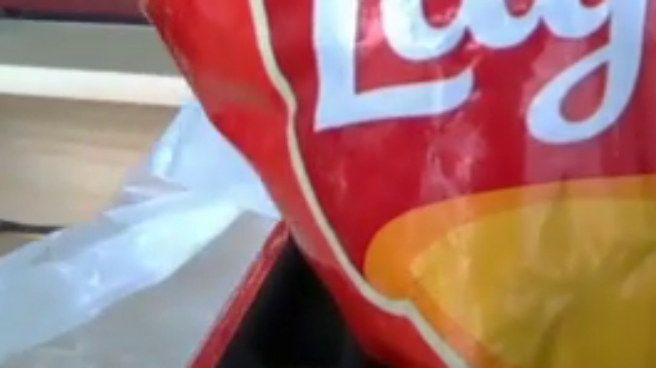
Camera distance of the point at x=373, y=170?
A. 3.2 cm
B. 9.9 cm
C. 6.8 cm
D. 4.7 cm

C.

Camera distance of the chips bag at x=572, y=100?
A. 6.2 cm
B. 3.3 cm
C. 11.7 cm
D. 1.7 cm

A.

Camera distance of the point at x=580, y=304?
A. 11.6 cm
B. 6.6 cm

B.

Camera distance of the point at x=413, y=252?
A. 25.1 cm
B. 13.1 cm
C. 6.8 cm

C.

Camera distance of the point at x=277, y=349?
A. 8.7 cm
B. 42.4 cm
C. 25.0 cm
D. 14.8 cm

A.

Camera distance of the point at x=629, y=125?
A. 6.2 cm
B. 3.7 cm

A.

